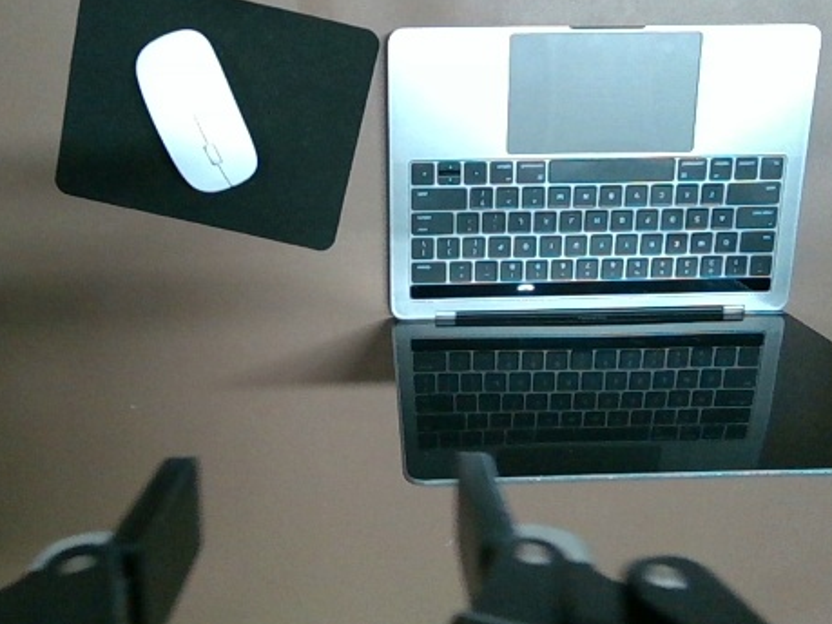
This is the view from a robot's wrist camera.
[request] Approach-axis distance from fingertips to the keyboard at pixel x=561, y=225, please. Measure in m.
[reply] approximately 0.351 m
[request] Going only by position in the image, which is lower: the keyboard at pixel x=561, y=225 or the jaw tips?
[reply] the jaw tips
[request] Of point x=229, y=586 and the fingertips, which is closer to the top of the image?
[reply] the fingertips
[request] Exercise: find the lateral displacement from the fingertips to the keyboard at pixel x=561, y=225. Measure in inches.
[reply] right by 5.8 in
